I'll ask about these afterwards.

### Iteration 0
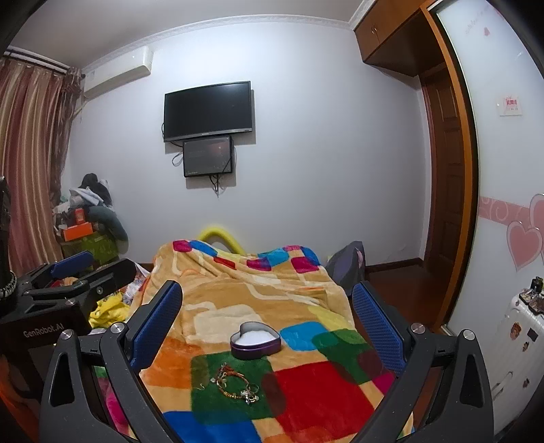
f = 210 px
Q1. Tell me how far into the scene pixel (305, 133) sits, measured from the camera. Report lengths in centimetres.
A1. 155 cm

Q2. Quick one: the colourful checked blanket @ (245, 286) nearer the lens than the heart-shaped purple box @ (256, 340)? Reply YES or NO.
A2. NO

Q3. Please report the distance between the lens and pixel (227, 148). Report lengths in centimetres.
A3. 149 cm


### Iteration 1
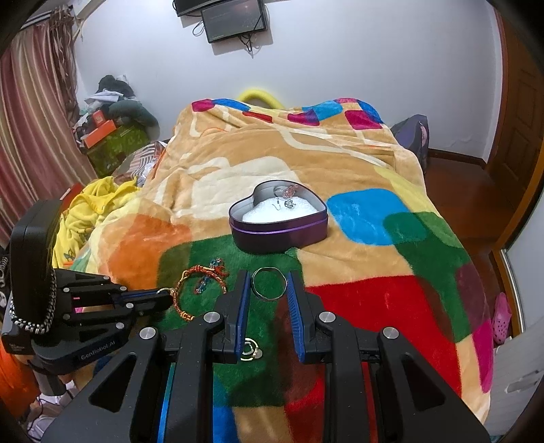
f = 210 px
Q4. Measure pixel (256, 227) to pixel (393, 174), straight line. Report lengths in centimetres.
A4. 25 cm

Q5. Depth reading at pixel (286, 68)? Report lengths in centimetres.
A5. 110 cm


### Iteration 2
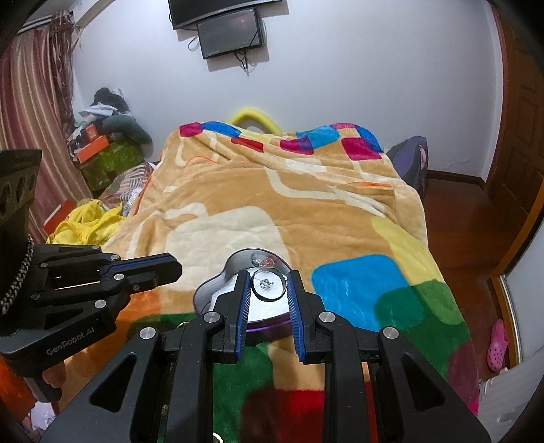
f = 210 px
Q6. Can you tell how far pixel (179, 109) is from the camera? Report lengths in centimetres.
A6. 132 cm

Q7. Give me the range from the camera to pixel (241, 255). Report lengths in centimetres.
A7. 23 cm

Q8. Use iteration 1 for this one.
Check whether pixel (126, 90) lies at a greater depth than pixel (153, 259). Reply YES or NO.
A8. YES

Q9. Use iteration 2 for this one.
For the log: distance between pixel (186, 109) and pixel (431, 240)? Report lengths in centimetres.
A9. 183 cm

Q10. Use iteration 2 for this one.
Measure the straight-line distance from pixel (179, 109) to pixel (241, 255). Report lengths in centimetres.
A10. 155 cm

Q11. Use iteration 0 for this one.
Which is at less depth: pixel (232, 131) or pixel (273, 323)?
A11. pixel (273, 323)

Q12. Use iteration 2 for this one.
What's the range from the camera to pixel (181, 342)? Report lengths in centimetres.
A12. 6 cm

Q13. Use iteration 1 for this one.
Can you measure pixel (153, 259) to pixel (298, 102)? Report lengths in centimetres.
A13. 143 cm

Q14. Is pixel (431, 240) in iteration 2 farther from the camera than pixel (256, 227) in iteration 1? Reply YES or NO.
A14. YES

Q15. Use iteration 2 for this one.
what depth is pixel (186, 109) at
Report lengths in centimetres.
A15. 132 cm

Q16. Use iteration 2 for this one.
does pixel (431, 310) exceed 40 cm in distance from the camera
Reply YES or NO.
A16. NO

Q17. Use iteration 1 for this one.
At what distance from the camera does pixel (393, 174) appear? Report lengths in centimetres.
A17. 28 cm

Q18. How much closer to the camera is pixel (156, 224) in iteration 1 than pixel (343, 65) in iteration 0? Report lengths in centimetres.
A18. 113 cm

